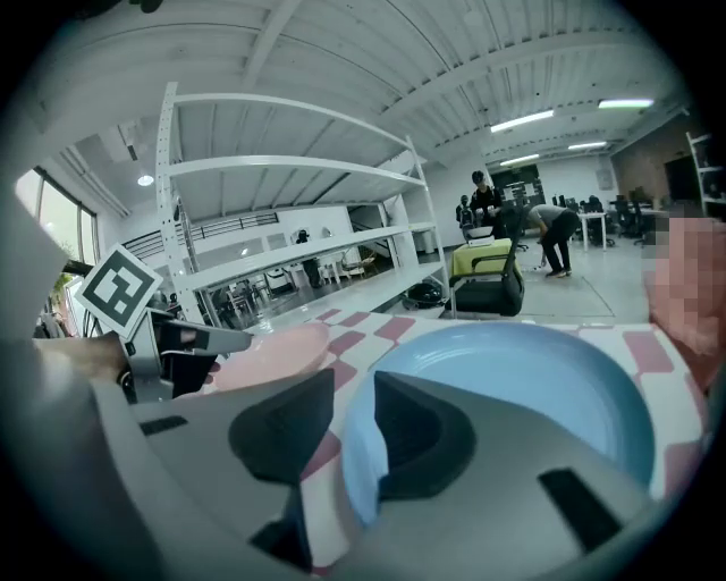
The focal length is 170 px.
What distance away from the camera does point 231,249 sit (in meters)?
5.21

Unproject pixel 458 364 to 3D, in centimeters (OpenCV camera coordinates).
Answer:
(13.0, 9.2, 18.2)

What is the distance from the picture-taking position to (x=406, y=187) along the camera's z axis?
1.48m

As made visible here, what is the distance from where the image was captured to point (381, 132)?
1.10m

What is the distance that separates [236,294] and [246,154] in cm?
405.1

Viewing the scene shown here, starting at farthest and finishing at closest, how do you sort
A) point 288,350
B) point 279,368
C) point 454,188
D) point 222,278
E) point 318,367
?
point 454,188 → point 222,278 → point 288,350 → point 279,368 → point 318,367

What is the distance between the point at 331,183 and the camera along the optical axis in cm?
106.5

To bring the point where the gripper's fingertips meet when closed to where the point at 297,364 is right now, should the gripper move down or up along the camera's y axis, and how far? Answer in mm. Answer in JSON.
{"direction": "down", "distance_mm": 89}

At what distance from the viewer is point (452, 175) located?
3853 millimetres

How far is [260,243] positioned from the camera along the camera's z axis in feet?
19.35

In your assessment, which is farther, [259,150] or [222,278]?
[259,150]

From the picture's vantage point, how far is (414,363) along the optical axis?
0.19 metres

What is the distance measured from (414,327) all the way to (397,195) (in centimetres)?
186.8

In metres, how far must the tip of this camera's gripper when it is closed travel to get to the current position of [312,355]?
0.24

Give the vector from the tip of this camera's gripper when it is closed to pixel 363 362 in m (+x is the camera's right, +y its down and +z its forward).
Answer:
(0.024, 0.064, 0.158)

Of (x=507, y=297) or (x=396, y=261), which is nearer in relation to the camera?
(x=507, y=297)

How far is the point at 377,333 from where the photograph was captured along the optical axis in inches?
13.69

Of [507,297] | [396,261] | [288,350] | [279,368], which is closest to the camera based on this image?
[279,368]

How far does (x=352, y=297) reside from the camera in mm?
1188

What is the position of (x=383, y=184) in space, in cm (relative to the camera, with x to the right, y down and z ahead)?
(25.4, -87.8, 127.5)

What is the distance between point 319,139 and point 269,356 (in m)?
1.44

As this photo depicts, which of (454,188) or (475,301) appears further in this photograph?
(454,188)

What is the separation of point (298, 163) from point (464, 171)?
16.789 ft

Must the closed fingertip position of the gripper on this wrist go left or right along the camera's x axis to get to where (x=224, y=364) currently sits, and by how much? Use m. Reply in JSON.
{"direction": "left", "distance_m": 0.268}

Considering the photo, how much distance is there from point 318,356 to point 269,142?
1374 mm

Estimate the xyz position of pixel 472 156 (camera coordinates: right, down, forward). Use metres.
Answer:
(3.160, -3.567, 3.302)

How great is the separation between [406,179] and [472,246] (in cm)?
111.8
